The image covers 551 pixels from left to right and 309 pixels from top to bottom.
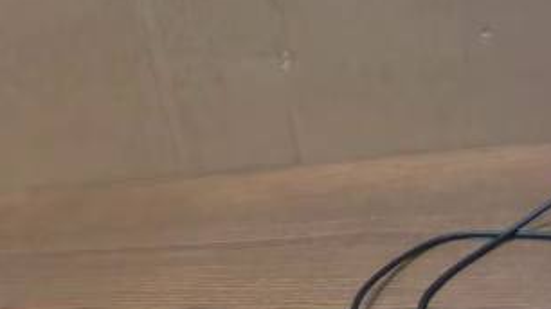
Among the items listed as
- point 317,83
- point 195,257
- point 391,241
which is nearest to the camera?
point 391,241

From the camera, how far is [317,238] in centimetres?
50.5

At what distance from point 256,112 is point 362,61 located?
12.6cm

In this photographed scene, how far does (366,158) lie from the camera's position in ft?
2.10

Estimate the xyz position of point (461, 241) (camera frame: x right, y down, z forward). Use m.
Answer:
(0.141, 0.068, 0.458)

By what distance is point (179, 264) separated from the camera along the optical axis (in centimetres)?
50.6

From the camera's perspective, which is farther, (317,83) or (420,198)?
(317,83)

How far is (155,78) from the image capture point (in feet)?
2.17

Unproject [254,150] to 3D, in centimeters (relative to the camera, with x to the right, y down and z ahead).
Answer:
(-2.5, -0.4, 66.6)

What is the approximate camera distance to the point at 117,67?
0.67 meters

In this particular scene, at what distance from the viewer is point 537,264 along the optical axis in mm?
415

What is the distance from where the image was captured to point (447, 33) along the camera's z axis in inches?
22.65

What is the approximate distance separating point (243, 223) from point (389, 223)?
0.14 metres

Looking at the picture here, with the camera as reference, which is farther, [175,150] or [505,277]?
[175,150]

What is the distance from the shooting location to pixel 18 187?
76.6 centimetres

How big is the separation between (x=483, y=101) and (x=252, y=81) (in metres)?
0.23

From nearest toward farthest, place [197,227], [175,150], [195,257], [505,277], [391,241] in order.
[505,277]
[391,241]
[195,257]
[197,227]
[175,150]

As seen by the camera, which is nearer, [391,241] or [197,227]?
[391,241]

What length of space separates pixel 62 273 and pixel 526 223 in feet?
1.32

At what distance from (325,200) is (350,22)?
0.18 meters

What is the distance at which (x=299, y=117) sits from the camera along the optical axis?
640 mm

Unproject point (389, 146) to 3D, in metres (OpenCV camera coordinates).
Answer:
(0.118, -0.007, 0.628)

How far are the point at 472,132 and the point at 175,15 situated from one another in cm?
32.8
